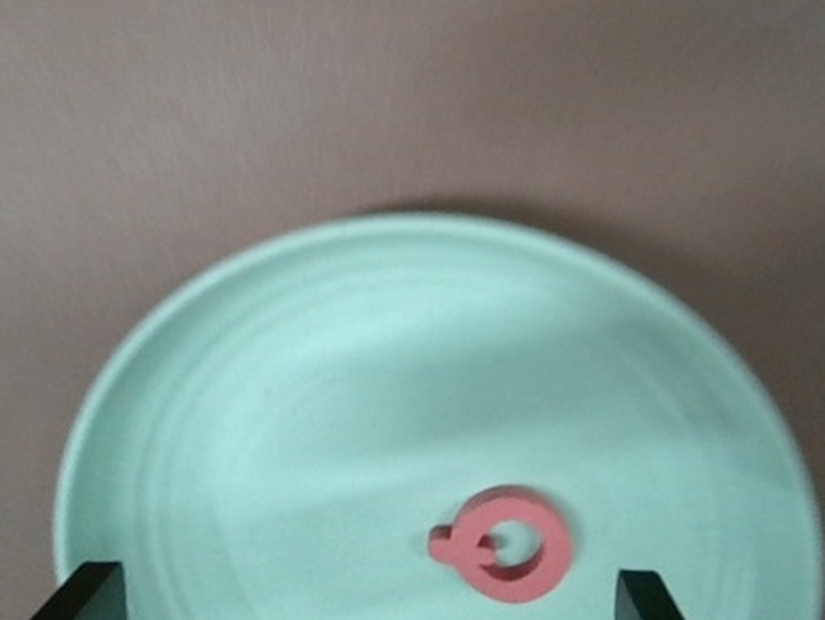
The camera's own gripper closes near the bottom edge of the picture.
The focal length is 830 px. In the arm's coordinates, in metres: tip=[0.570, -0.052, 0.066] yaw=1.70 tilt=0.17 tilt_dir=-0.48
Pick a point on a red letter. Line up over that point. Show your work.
Red letter: at (504, 545)
Spot straight below the gripper: (410, 467)
Gap right in the picture ≈ 0.025 m
Gap up in the picture ≈ -0.022 m
Picture right, in the arm's axes = (cos(yaw), sin(yaw)) = (cos(1.70), sin(1.70)) = (-0.129, 0.992)
Picture up, in the arm's axes = (-sin(yaw), cos(yaw)) = (-0.992, -0.129)
Move = gap right × picture right + gap up × picture up = 0.025 × (-0.129, 0.992) + (-0.022) × (-0.992, -0.129) = (0.019, 0.028) m
Target = tip + move = (0.570, -0.052) + (0.019, 0.028) = (0.589, -0.024) m
Distance to move = √(0.019² + 0.028²) = 0.034 m
Lined up before moving (within 0.02 m)? 0.034 ≥ 0.02, so no
